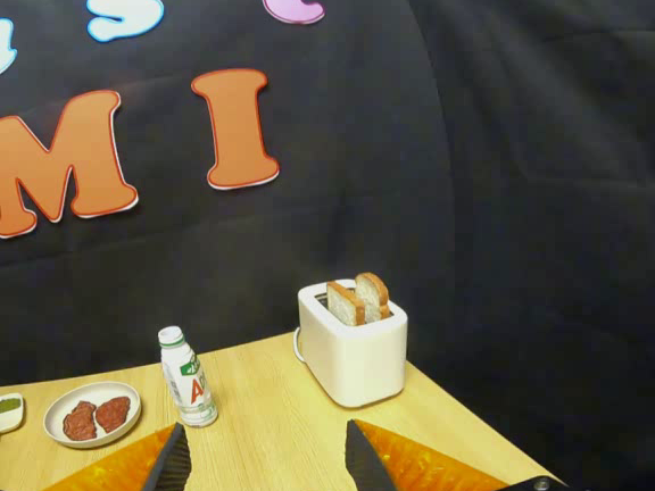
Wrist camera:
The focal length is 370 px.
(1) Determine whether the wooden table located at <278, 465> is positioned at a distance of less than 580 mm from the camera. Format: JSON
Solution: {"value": true}
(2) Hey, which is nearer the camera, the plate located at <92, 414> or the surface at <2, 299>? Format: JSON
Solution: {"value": "plate located at <92, 414>"}
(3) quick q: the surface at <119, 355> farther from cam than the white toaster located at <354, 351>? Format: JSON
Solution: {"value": true}
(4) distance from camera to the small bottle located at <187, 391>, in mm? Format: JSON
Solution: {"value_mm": 478}
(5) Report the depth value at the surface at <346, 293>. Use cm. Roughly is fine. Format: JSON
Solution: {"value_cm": 55}
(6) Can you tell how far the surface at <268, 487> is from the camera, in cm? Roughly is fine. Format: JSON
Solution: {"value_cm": 37}
